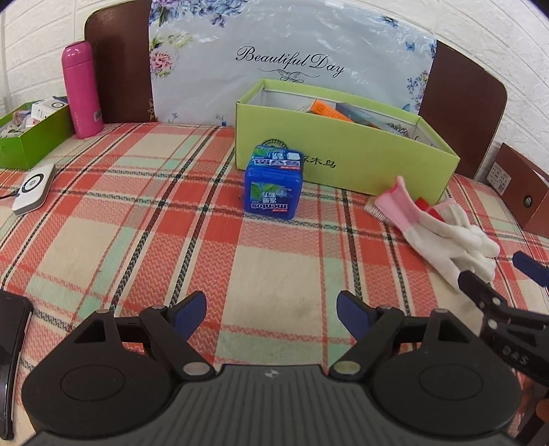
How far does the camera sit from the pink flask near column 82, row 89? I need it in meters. Approximately 0.311 m.
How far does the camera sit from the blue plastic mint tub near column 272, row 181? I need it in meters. Approximately 0.229 m.
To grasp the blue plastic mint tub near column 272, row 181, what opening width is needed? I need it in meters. Approximately 0.054 m.
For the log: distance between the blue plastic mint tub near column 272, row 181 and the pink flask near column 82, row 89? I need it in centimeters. That's roughly 41.1 cm.
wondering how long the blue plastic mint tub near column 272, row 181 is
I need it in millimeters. Roughly 76 mm.
